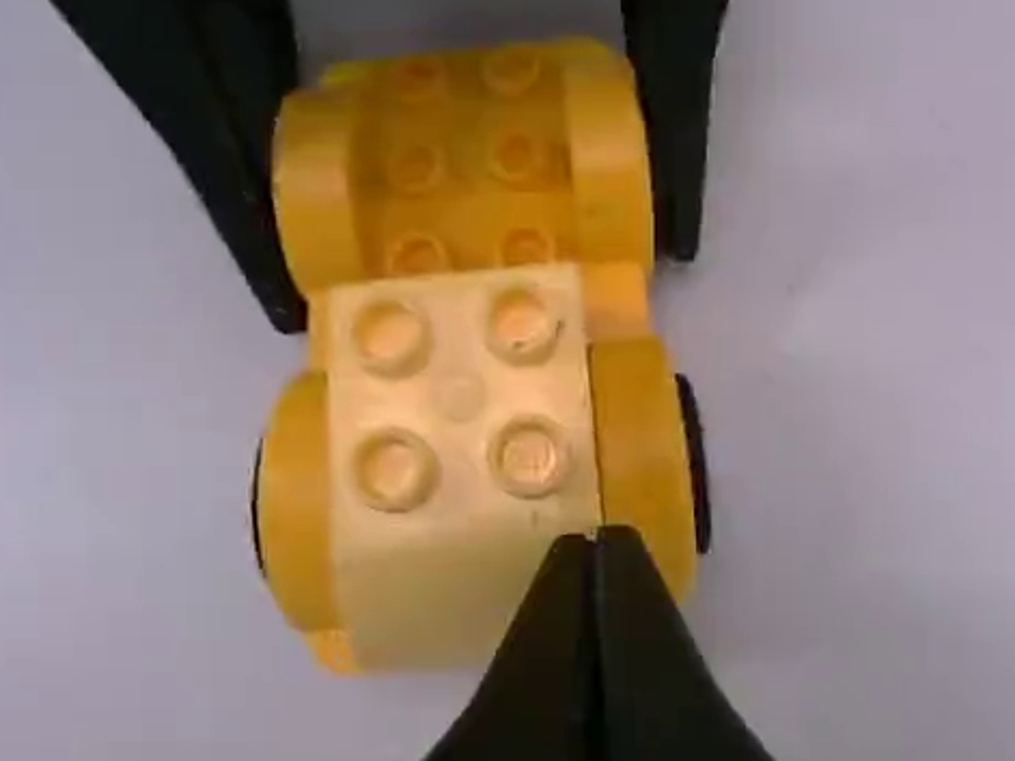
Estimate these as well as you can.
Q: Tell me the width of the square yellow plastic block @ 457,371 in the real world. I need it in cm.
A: 3.2
